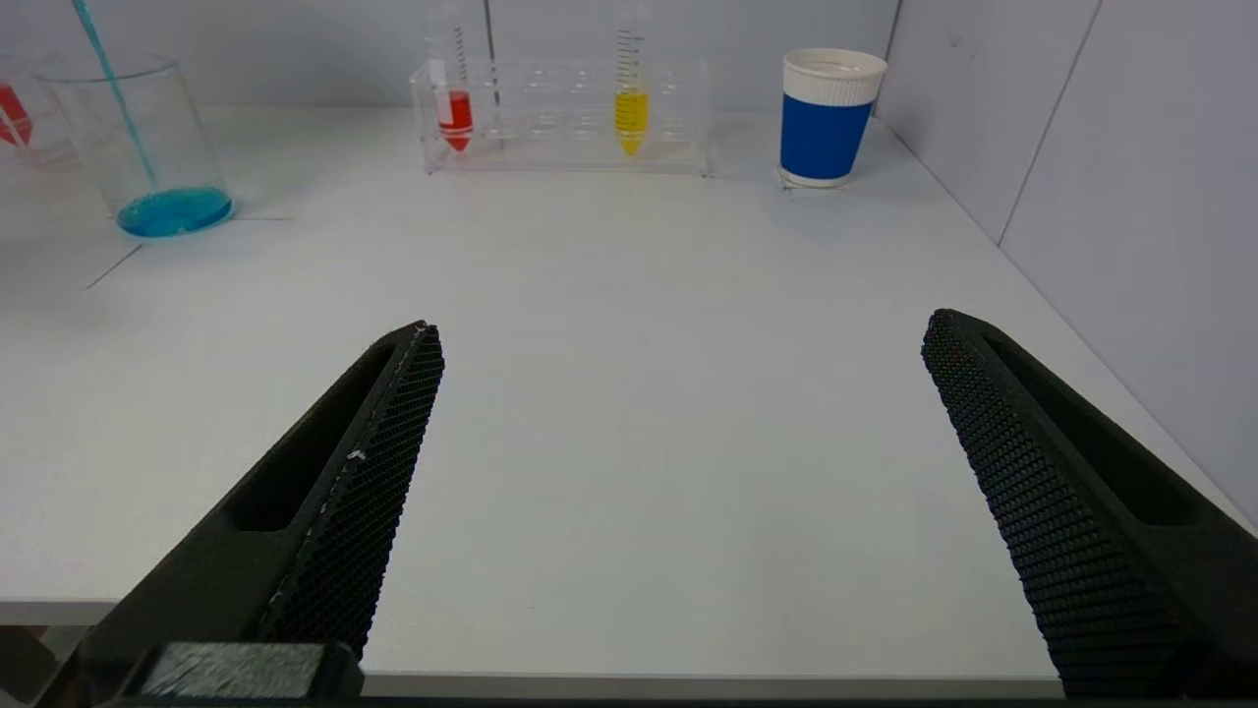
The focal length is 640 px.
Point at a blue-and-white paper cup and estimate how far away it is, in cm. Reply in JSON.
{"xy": [831, 80], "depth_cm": 46.0}
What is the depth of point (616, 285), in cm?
40.4
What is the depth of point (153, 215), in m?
0.44
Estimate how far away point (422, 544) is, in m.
0.25
